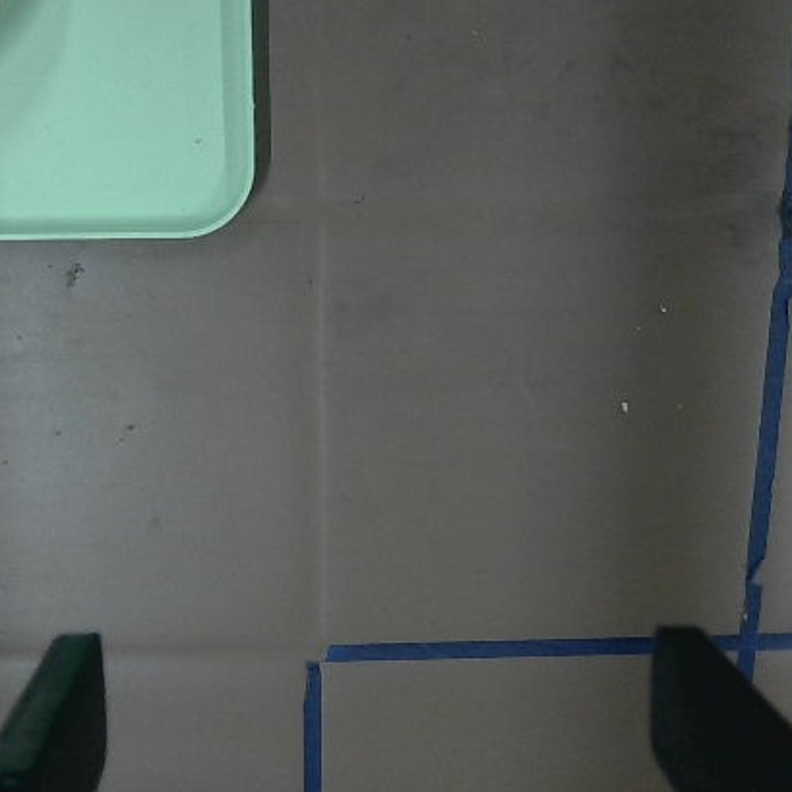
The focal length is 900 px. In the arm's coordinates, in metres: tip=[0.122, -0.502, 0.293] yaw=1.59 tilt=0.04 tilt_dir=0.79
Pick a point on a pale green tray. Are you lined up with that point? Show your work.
Pale green tray: at (93, 115)
Where the gripper would land: (319, 369)
Offset right in the image ≈ -0.103 m
Offset up in the image ≈ 0.125 m
Image right, in the arm's axes = (cos(yaw), sin(yaw)) = (cos(1.59), sin(1.59)) = (-0.019, 1.000)
Image up, in the arm's axes = (-sin(yaw), cos(yaw)) = (-1.000, -0.019)
Move = offset right × image right + offset up × image up = -0.103 × (-0.019, 1.000) + 0.125 × (-1.000, -0.019) = (-0.123, -0.105) m
New position = tip + move = (0.122, -0.502) + (-0.123, -0.105) = (-0.001, -0.607) m
Length of the move = √((-0.123)² + (-0.105)²) = 0.162 m
Lined up (within 0.02 m)? 0.162 ≥ 0.02, so no
